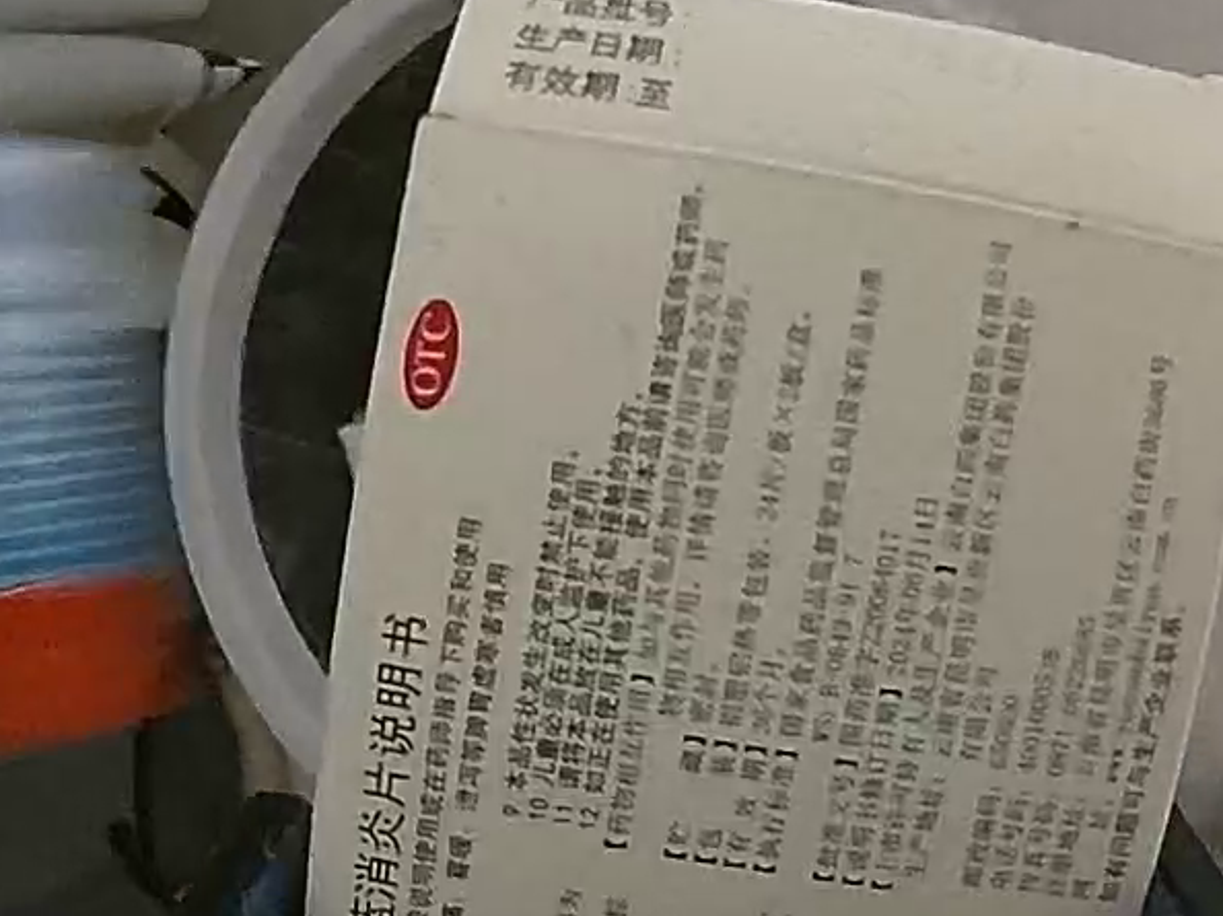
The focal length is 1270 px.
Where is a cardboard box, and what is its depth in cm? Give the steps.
Location: (801, 435)
Opposite edges: (335, 629), (1172, 782)
Size in the image = sqrt((1172 - 335)**2 + (782 - 629)**2) = 851 px
Physical size ~ 7.2 cm
Depth = focal length * physical size / size in the image = 1270 * 7.2 / 851 = 10.7 cm
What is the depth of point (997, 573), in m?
0.101
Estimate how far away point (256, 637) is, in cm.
32.9
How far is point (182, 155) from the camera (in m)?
0.563
